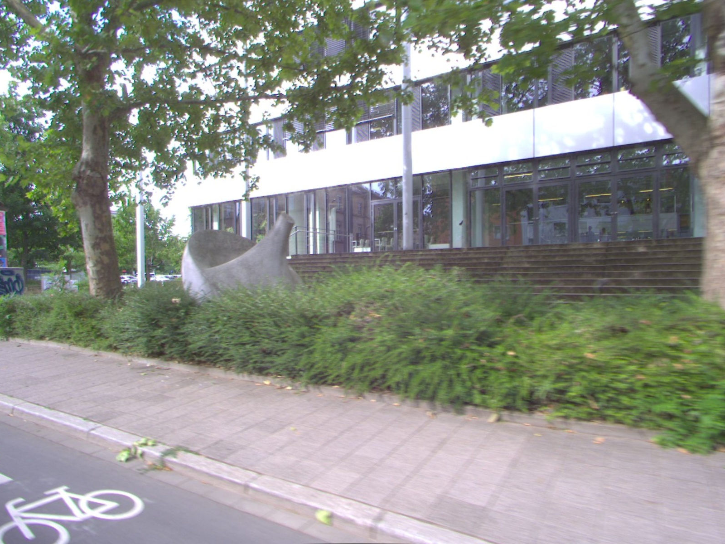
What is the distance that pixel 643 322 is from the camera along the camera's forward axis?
4.41 metres

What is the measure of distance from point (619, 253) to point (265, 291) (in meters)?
8.64

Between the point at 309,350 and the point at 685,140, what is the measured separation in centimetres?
435

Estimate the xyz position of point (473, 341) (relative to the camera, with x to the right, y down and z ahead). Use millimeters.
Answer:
(1121, 679, 4515)

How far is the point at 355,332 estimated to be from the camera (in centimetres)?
514

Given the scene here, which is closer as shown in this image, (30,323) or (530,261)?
(30,323)

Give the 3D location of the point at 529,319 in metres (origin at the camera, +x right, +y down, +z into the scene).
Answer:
(1.99, 0.55, 5.35)

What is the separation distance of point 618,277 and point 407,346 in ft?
24.3

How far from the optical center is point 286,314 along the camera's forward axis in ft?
18.5

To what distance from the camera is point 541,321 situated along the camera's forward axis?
520 centimetres

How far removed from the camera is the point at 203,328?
611cm

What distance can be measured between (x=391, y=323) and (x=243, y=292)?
2299mm

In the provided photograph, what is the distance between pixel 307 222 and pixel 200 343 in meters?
16.1

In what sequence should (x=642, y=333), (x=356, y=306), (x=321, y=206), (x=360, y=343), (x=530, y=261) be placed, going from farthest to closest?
(x=321, y=206)
(x=530, y=261)
(x=356, y=306)
(x=360, y=343)
(x=642, y=333)

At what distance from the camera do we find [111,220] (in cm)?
908

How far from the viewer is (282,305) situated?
19.4 feet

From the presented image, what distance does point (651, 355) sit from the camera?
389 cm

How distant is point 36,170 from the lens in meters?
8.51

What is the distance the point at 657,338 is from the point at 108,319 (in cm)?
792

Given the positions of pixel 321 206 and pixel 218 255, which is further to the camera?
pixel 321 206

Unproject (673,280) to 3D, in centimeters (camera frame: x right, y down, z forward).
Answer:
(632, 17, 914)

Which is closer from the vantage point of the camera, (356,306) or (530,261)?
(356,306)

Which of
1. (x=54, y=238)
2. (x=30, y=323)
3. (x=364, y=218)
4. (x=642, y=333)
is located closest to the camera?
(x=642, y=333)
